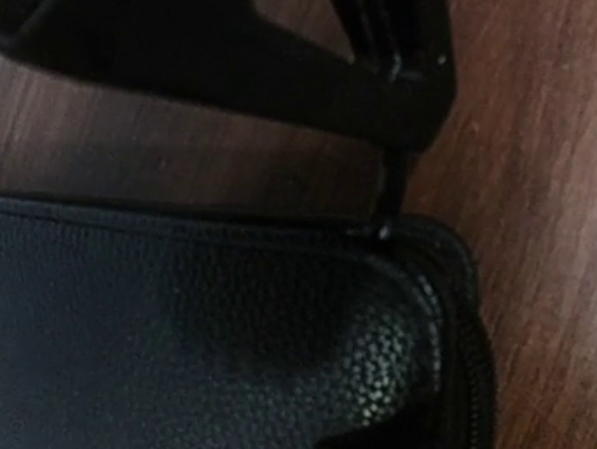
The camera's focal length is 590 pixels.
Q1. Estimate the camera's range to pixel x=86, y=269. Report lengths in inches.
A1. approx. 5.3 in

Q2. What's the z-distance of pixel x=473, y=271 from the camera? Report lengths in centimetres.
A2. approx. 12.0 cm

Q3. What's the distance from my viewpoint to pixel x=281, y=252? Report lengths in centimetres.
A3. approx. 10.7 cm

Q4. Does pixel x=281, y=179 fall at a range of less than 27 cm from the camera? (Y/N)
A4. Y

